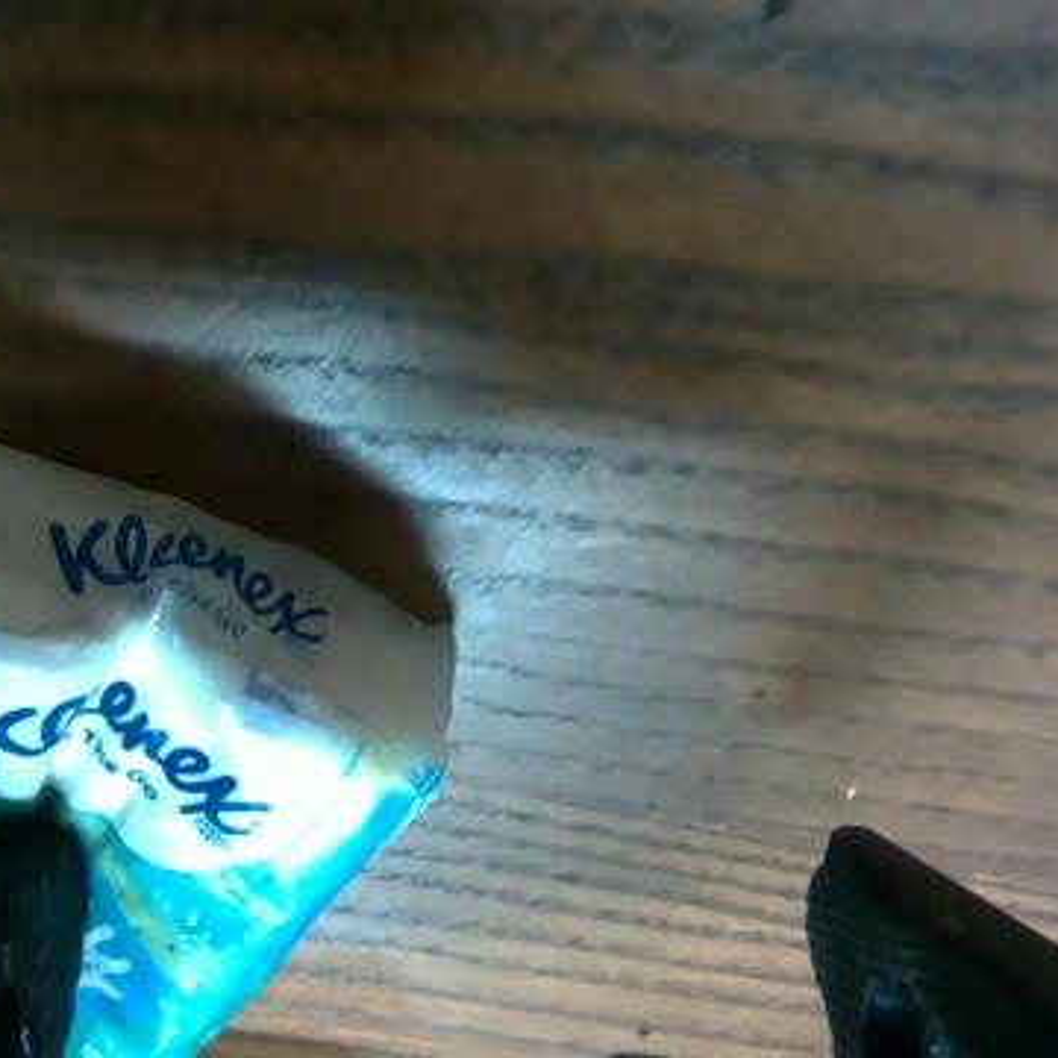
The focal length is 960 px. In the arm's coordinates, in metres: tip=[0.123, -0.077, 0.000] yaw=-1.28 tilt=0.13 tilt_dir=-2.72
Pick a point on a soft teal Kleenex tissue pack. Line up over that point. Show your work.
Soft teal Kleenex tissue pack: pixel (83, 645)
Spot straight below the gripper: (424, 751)
Offset right in the picture ≈ -0.027 m
Offset up in the picture ≈ 0.031 m
Picture right, in the arm's axes = (cos(yaw), sin(yaw)) = (cos(-1.28), sin(-1.28)) = (0.287, -0.958)
Picture up, in the arm's axes = (-sin(yaw), cos(yaw)) = (0.958, 0.287)
Move = offset right * picture right + offset up * picture up = -0.027 * (0.287, -0.958) + 0.031 * (0.958, 0.287) = (0.022, 0.035) m
Target = tip + move = (0.123, -0.077) + (0.022, 0.035) = (0.145, -0.042) m
Length of the move = sqrt(0.022^2 + 0.035^2) = 0.041 m
Already lined up (within 0.02 m)? 0.041 >= 0.02, so no
